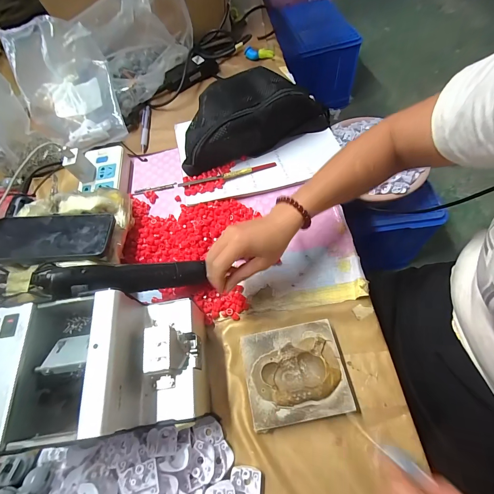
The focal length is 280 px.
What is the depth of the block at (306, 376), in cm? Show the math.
Edge pixels: (247, 387), (345, 366)
Real span ≈ 12.2 cm
Apparent span = sqrt((345 - 247)^2 + (387 - 366)^2) = 100 px
Distance = focal length * real span / apparent span = 280 * 12.2 / 100 = 34.2 cm
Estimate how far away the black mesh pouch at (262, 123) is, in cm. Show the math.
Edge pixels: (181, 165), (329, 115)
Real span ≈ 28.7 cm
Apparent span = sqrt((329 - 181)^2 + (165 - 115)^2) = 156 px
Distance = focal length * real span / apparent span = 280 * 28.7 / 156 = 51.5 cm
